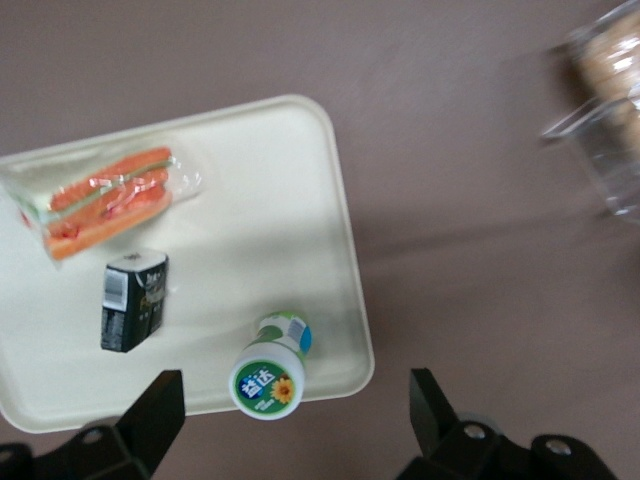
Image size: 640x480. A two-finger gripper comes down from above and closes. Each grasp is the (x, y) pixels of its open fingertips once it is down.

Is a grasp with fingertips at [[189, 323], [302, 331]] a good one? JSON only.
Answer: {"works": false, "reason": "slips"}

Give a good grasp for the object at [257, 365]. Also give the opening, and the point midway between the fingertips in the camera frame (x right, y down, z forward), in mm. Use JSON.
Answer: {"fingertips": [[227, 348], [318, 382]], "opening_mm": 76, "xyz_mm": [-40, 99, 304]}

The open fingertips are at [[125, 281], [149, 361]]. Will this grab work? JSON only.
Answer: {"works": false, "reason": "finger_hits_object"}

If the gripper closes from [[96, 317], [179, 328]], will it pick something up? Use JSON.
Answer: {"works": true}

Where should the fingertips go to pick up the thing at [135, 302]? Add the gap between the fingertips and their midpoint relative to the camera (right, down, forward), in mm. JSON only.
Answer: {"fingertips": [[97, 286], [180, 310]], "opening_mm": 76, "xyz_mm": [-160, 50, 331]}

